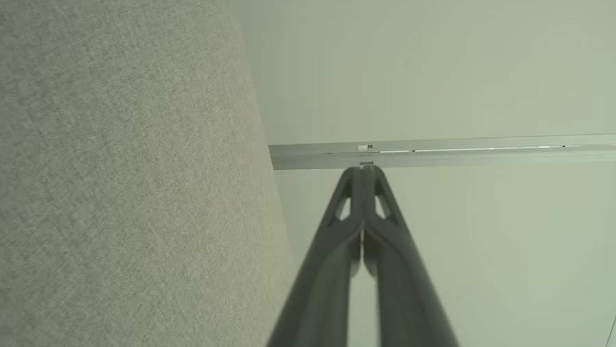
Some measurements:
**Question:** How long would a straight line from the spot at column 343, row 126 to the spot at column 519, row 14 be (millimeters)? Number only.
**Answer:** 418

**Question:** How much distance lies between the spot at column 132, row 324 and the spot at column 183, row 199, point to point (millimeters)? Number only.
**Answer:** 84

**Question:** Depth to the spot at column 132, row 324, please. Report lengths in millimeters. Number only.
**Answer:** 208

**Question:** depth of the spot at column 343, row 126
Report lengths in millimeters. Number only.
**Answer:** 764

